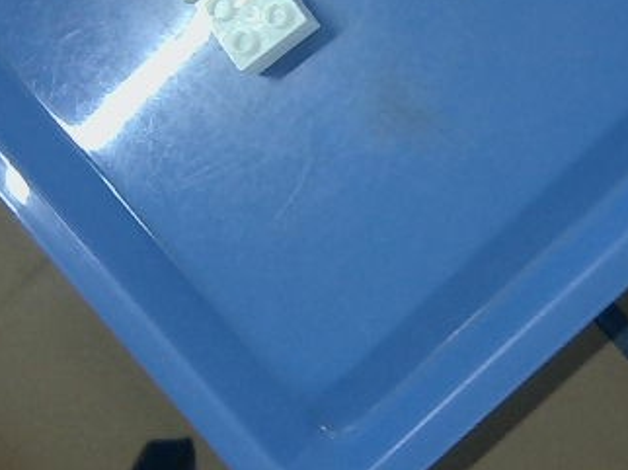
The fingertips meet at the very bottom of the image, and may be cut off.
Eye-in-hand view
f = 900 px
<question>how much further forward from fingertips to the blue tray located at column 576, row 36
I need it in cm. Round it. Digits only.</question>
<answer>18</answer>
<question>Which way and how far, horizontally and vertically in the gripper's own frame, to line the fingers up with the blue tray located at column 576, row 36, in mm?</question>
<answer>right 51 / up 76</answer>
